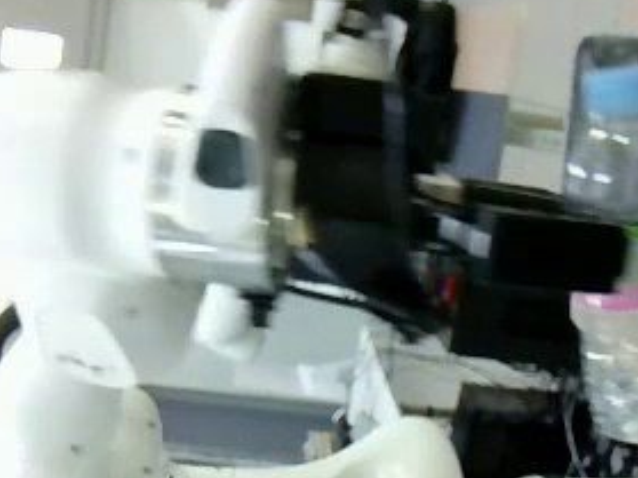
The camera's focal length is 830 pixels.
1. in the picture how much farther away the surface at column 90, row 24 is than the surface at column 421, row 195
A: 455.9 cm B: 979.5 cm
A: 455.9 cm
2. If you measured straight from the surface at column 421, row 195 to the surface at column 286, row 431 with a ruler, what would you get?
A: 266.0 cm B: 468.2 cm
B: 468.2 cm
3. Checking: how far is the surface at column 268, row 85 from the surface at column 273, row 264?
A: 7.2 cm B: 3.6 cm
A: 7.2 cm
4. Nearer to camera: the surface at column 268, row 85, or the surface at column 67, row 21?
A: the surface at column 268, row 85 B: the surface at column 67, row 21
A: the surface at column 268, row 85
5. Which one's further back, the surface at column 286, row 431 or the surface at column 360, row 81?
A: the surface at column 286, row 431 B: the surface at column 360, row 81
A: the surface at column 286, row 431
